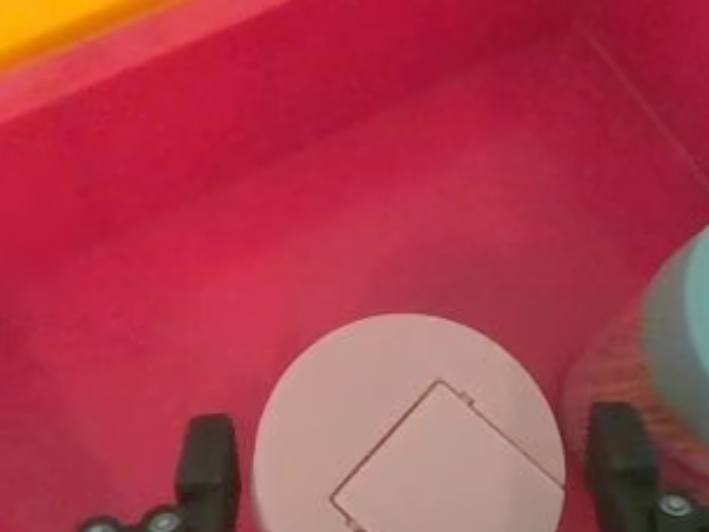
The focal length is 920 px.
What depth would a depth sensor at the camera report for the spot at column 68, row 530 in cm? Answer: 21.0 centimetres.
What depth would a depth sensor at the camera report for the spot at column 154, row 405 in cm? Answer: 22.2 centimetres.
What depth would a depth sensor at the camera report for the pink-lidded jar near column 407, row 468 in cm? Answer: 14.0 centimetres.
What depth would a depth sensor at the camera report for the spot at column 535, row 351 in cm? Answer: 23.3 centimetres.
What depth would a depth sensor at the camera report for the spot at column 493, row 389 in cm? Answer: 14.6 centimetres.
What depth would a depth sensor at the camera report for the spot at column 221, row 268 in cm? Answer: 23.5 centimetres.
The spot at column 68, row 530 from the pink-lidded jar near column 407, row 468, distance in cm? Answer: 10.6 centimetres.
